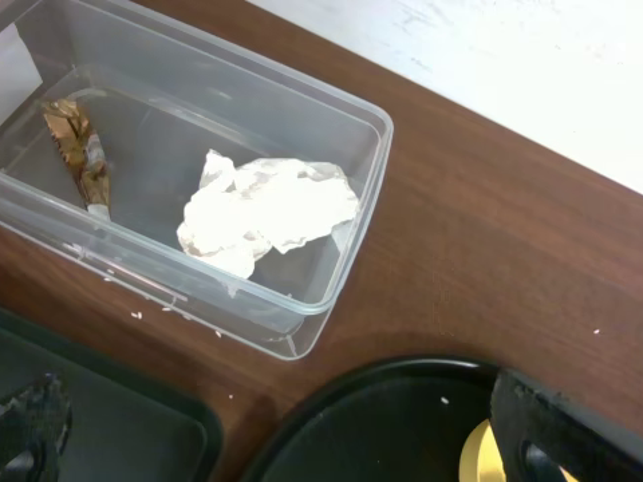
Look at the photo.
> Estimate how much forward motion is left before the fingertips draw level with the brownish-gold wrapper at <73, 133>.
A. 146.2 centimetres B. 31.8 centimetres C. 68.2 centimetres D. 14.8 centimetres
B. 31.8 centimetres
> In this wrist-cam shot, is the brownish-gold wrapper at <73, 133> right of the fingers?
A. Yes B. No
B. No
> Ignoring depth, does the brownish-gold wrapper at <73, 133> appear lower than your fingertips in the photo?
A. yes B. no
B. no
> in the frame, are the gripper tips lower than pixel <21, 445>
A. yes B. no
B. no
